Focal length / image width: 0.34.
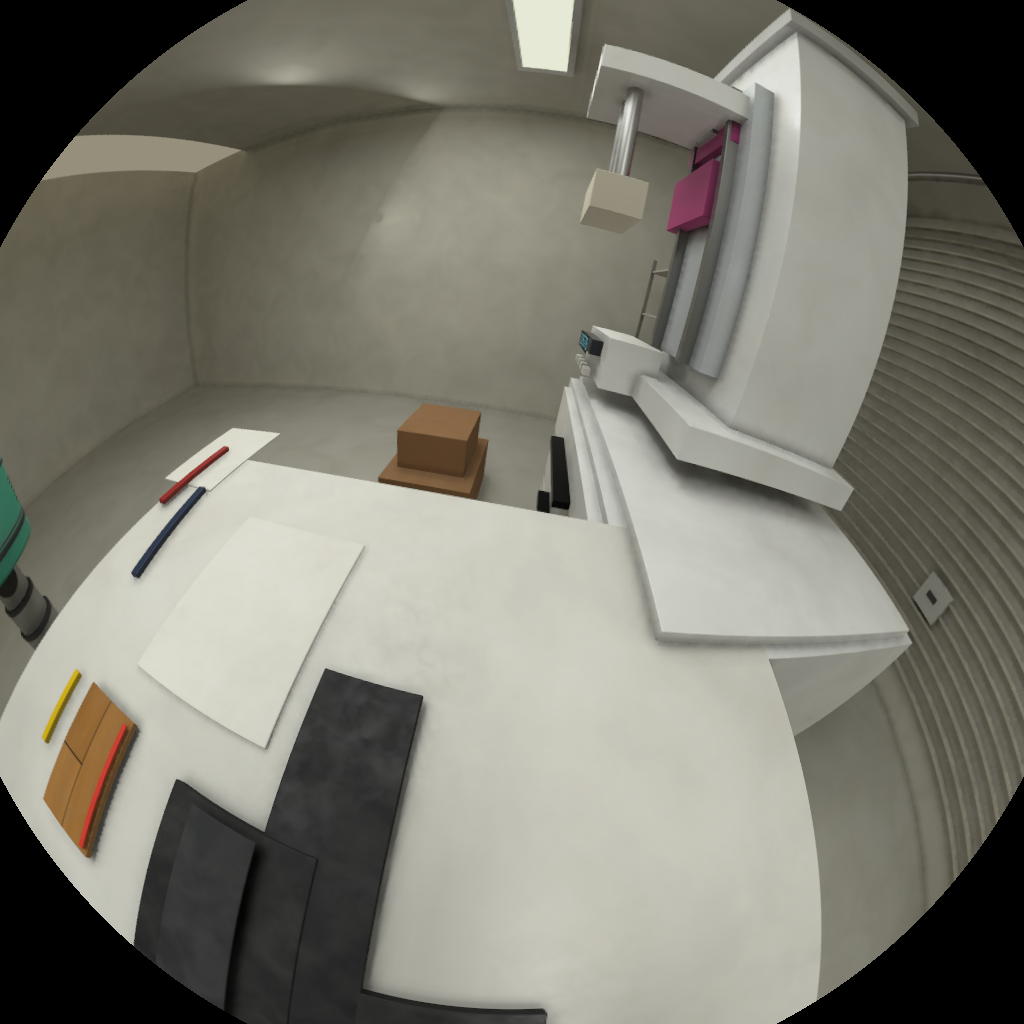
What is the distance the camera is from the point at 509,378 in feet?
9.893

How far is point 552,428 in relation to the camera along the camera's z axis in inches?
120.05

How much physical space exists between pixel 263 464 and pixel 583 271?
2.823 metres

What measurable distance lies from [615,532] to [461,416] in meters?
1.322

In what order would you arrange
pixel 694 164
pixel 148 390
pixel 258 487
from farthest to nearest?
pixel 148 390 > pixel 694 164 > pixel 258 487

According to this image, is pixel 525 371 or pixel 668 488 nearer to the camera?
pixel 668 488

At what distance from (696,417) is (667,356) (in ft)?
2.090

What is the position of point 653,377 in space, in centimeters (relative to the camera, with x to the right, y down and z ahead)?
(50.4, -47.9, 110.4)

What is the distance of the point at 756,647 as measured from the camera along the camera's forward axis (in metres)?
0.454

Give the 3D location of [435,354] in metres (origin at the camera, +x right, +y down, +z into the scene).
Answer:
(-0.704, -1.449, 2.922)

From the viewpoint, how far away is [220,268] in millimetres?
2242

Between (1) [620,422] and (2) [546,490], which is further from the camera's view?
(2) [546,490]

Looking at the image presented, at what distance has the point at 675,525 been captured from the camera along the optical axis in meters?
0.662

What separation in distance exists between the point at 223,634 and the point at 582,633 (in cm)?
49.4

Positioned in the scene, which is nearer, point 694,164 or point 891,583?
point 694,164

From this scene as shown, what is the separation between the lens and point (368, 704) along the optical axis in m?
0.310

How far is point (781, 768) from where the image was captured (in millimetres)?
278

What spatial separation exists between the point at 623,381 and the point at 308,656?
1195 mm

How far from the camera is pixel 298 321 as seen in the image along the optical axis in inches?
106.97

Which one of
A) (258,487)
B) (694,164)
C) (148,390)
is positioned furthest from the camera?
(148,390)

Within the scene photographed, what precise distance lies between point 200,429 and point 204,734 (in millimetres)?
3327

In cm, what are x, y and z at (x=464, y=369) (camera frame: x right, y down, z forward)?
(-43.7, -131.1, 299.4)

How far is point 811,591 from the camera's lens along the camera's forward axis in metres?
0.550
